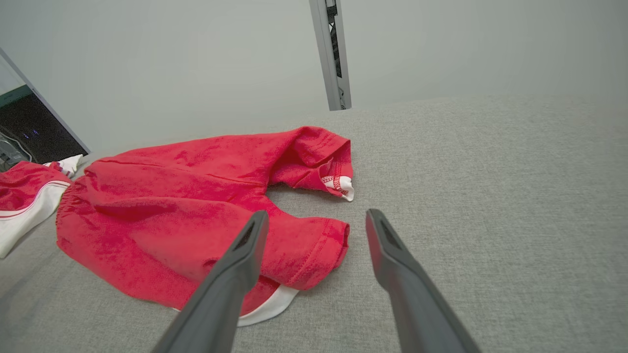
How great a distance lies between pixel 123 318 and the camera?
19.0 centimetres

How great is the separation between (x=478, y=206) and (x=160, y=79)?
84.8 cm

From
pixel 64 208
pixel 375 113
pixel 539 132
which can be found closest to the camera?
pixel 64 208

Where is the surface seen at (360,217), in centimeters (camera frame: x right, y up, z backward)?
(3.9, -1.9, -20.9)

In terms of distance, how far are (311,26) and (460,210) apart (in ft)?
1.875

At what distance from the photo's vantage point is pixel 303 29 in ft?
1.882

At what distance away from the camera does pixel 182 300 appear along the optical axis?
7.04 inches

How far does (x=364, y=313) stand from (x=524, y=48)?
72.5 centimetres

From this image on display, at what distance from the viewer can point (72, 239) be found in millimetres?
208

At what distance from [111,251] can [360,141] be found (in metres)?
0.281

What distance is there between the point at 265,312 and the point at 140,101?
0.871 meters

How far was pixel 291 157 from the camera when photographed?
245mm

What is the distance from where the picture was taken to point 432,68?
1.964 feet

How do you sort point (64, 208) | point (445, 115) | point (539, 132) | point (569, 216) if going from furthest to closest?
1. point (445, 115)
2. point (539, 132)
3. point (64, 208)
4. point (569, 216)

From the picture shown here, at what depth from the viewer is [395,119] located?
33.9 cm

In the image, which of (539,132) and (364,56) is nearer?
(539,132)

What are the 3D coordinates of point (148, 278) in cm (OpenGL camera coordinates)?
(-13.5, -6.7, -19.3)

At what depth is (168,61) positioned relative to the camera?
2.160 ft

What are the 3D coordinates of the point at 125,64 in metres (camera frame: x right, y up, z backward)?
(-0.546, 0.378, -0.676)

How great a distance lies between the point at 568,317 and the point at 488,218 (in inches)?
3.06

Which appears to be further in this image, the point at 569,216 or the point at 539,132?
the point at 539,132

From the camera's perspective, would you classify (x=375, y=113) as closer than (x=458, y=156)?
No

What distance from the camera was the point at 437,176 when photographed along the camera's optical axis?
0.756ft
